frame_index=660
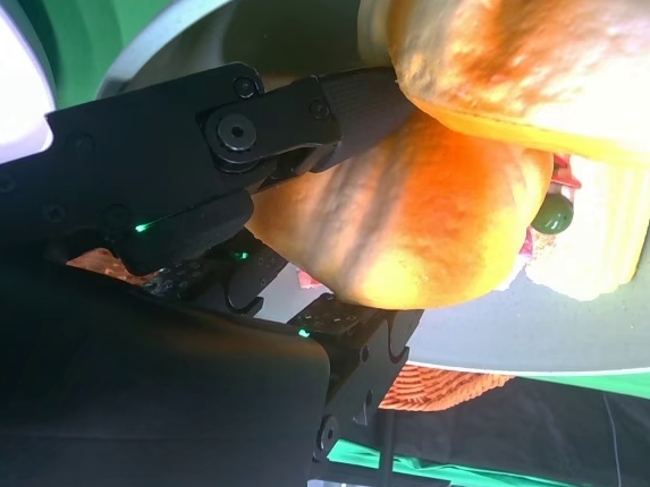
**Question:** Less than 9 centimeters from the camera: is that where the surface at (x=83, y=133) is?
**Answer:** Yes

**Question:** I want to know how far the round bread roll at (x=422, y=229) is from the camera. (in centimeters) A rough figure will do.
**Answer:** 9

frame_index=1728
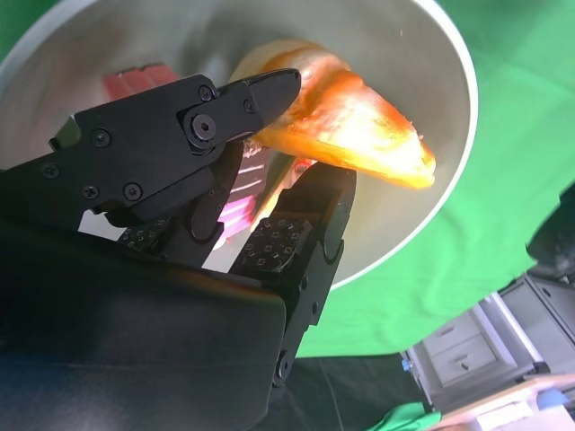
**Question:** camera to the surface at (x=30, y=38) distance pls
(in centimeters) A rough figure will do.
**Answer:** 10

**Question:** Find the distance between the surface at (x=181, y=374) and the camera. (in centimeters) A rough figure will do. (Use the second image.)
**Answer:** 8

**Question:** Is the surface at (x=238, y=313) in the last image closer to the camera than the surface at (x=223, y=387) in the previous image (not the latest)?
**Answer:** No

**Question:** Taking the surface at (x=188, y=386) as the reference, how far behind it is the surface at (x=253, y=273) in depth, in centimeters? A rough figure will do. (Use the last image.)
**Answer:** 4

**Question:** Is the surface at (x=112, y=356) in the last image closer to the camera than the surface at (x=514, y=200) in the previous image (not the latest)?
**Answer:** Yes

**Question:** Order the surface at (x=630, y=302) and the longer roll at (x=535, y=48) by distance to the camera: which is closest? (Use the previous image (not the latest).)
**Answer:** longer roll at (x=535, y=48)

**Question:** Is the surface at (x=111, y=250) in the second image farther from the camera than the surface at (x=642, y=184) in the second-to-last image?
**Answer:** No

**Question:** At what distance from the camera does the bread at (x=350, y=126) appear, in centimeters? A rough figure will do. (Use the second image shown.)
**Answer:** 14

